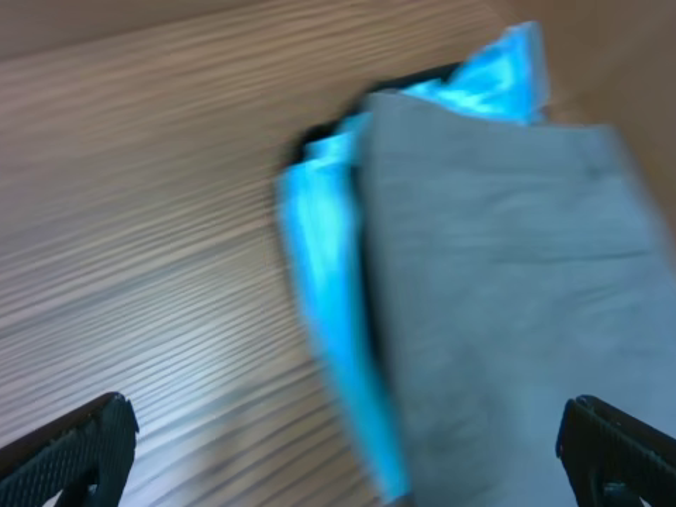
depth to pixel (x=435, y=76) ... 34.8cm
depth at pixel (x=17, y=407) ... 23.8cm
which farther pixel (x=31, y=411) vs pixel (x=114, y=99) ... Pixel (x=114, y=99)
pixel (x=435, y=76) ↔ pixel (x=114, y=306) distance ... 27.5cm
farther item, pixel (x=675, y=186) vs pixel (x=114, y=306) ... Pixel (x=675, y=186)
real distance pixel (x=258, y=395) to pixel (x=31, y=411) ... 11.6cm
